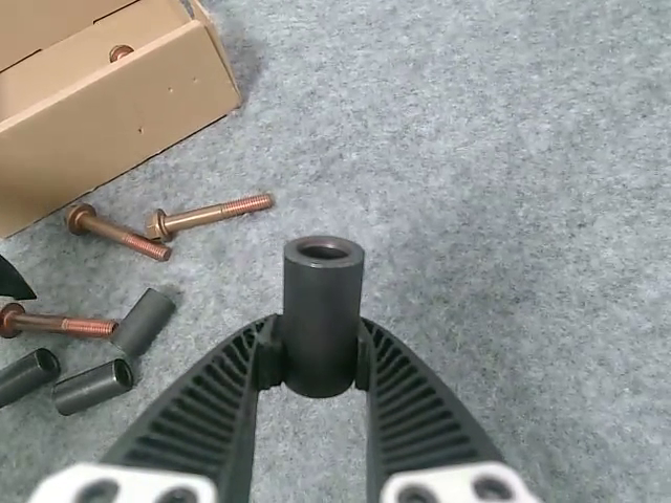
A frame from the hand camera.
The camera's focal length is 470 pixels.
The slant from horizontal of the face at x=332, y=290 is 52 degrees.
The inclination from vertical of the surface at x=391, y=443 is 46 degrees.
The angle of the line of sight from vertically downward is 30 degrees.
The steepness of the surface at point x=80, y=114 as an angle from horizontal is 90 degrees.
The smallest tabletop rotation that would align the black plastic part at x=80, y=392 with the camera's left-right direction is 21 degrees.
